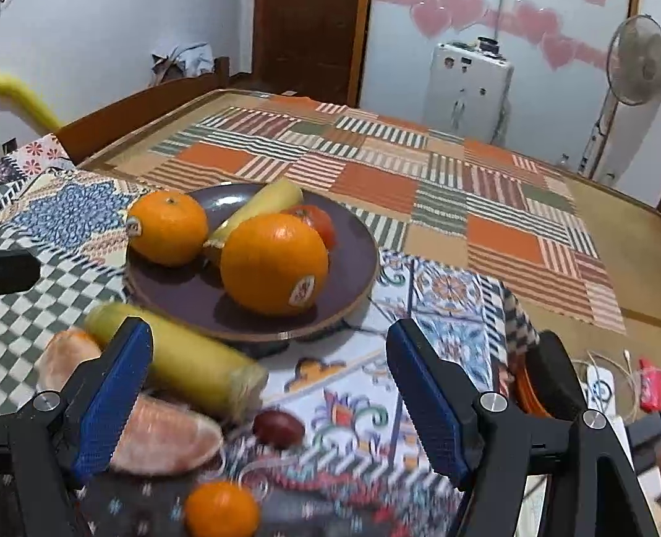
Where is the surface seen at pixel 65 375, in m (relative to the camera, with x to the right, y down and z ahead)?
(-0.130, 0.058, 0.154)

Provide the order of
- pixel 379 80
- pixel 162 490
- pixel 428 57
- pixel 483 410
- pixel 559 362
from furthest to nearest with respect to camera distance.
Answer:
1. pixel 379 80
2. pixel 428 57
3. pixel 559 362
4. pixel 162 490
5. pixel 483 410

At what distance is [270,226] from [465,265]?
0.524 meters

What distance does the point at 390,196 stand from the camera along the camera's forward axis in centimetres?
81.6

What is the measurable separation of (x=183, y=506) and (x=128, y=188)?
338 mm

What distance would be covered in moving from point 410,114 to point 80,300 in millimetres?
2057

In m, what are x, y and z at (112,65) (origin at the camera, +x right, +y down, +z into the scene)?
(-0.979, -0.930, 1.370)

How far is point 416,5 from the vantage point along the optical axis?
161.6 centimetres

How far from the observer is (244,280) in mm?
219

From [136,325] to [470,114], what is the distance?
175.2cm

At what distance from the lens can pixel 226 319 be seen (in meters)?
0.241

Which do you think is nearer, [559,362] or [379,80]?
[559,362]

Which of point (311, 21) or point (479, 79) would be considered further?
point (311, 21)

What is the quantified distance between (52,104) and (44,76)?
12.8cm

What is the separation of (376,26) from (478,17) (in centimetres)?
56.1

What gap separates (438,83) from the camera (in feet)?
5.082

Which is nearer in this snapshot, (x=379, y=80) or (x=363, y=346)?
(x=363, y=346)

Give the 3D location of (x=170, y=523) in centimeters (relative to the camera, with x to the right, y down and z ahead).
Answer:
(-7.0, 12.7, 14.4)

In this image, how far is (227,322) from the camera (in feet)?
0.779

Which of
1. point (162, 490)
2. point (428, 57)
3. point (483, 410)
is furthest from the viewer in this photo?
point (428, 57)

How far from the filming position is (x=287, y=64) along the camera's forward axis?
2.522 metres

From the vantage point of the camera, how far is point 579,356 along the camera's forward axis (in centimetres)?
52.5

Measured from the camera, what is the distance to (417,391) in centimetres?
9.5
